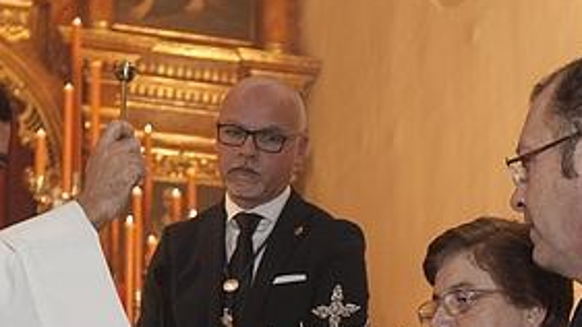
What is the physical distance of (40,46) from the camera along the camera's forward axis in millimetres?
8794

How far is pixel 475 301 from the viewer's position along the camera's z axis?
347 cm

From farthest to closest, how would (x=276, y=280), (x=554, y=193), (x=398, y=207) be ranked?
(x=398, y=207), (x=276, y=280), (x=554, y=193)

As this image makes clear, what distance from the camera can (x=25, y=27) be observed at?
28.8 ft

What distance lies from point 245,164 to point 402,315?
137 inches

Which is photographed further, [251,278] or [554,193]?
[251,278]

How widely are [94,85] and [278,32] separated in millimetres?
1364

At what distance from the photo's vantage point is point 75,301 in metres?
3.09

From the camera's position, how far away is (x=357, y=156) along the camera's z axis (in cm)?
859

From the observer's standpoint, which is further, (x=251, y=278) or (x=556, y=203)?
(x=251, y=278)

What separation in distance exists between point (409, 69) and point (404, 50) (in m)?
0.14

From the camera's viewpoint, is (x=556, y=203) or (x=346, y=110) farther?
(x=346, y=110)

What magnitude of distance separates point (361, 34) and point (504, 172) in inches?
83.4

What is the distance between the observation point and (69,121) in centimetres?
793

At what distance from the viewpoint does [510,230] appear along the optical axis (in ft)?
11.7

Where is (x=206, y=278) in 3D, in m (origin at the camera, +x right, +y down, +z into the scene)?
(-0.24, 0.33, 4.50)

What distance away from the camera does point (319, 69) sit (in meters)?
9.17

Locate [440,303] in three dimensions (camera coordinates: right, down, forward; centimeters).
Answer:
(34, 31, 352)

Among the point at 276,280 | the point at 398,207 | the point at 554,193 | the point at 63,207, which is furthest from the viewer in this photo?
the point at 398,207

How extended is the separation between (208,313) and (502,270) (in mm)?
1180

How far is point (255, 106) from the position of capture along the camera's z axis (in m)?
4.46

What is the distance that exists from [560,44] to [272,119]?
224 centimetres

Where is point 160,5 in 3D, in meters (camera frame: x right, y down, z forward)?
(-0.76, -0.92, 9.16)
